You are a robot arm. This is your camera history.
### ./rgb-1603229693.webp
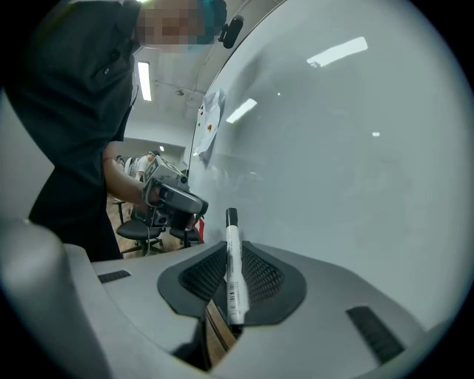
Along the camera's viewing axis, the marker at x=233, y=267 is 9.9cm out.
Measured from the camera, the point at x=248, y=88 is 20.6cm away.
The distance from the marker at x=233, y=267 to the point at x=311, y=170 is 12.7cm.
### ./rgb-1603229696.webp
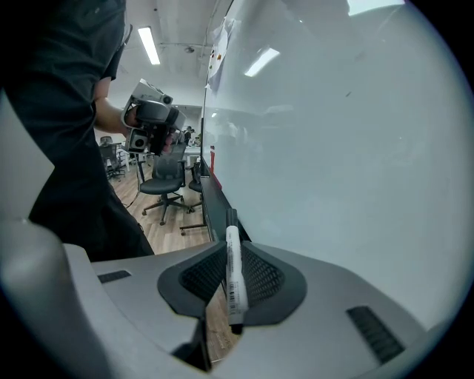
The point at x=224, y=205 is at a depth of 23.9cm.
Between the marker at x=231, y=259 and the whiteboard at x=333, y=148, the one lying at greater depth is the marker.
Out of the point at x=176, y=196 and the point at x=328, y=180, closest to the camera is the point at x=328, y=180.
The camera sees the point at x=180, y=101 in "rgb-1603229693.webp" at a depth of 225.0cm.
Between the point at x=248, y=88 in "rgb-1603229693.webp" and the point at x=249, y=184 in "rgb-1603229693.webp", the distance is 22.2cm.
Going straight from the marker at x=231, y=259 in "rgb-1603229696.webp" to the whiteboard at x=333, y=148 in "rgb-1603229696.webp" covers 12.8cm.
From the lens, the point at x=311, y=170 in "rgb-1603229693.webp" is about 10.4cm away.
